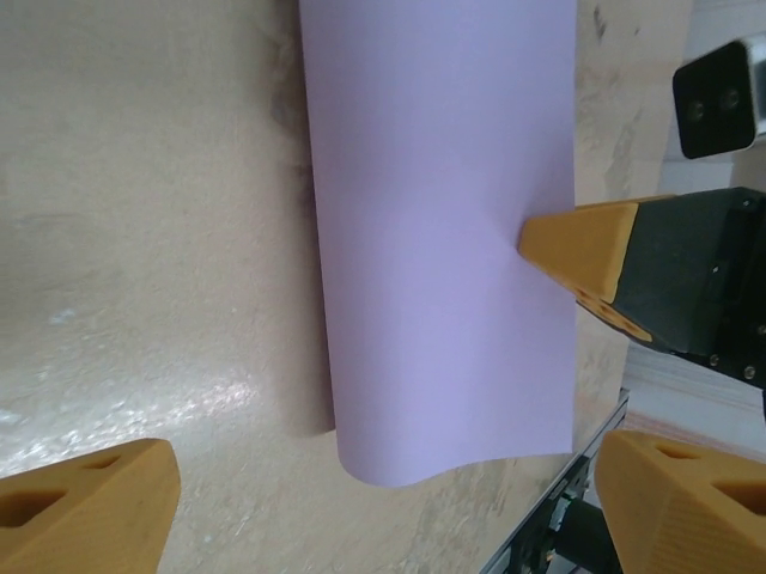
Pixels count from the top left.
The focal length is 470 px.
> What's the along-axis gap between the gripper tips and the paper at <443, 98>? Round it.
That'd be 9 cm.
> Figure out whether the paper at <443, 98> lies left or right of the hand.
Easy: right.
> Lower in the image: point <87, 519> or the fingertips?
In the image, point <87, 519> appears lower than the fingertips.
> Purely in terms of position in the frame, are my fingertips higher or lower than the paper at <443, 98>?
In the frame, the fingertips appear lower than the paper at <443, 98>.
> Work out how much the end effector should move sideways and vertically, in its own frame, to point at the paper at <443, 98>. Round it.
You'd move 2 cm right and 6 cm up.
